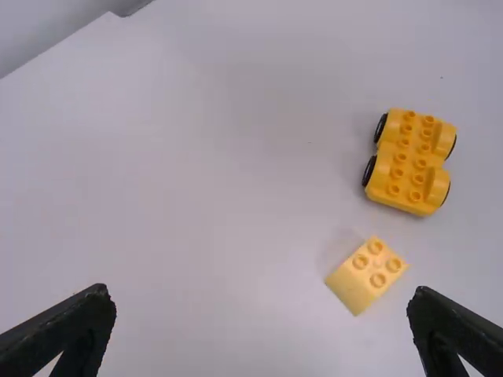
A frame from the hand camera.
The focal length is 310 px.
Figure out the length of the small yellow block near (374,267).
5.0 centimeters
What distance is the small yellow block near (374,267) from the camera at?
21.2 centimeters
